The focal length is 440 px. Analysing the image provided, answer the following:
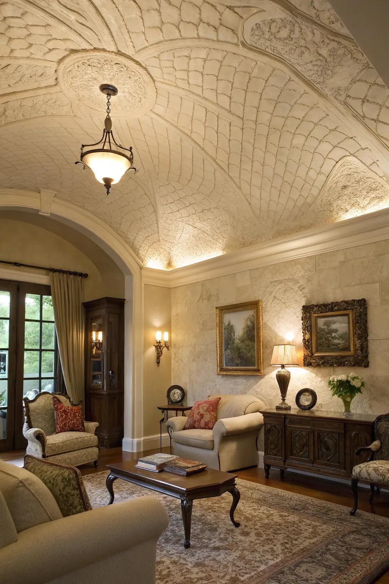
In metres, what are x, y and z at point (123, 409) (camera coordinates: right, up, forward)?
(-1.24, -2.06, 7.70)

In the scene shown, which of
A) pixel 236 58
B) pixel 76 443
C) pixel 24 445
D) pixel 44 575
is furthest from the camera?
pixel 24 445

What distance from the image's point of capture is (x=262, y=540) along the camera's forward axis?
3.50 m

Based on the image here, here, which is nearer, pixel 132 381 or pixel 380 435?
pixel 380 435

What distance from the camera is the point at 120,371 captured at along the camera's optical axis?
25.4 ft

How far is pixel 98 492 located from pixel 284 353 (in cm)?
272

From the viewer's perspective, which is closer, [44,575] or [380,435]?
[44,575]

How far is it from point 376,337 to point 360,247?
1.08 meters

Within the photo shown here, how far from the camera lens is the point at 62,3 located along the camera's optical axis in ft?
11.1

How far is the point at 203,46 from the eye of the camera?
377cm

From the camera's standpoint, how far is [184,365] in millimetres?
7641

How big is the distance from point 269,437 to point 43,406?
10.3 feet

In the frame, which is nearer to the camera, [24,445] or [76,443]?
[76,443]

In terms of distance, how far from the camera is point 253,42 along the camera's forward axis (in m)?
3.65

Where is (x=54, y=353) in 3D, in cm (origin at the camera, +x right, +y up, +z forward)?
(-252, -110, 789)

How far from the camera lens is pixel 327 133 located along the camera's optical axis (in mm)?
4621

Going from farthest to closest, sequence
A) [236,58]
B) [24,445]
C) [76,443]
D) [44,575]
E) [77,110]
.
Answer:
[24,445] → [76,443] → [77,110] → [236,58] → [44,575]

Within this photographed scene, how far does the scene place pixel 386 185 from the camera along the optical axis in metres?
4.91

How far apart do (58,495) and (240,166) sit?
4.44 metres

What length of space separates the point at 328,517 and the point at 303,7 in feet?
13.8

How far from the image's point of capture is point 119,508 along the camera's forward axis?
88.4 inches

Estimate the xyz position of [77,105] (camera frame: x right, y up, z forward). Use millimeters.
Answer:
(-1279, 2030, 4781)

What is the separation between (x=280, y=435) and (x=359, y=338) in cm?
150
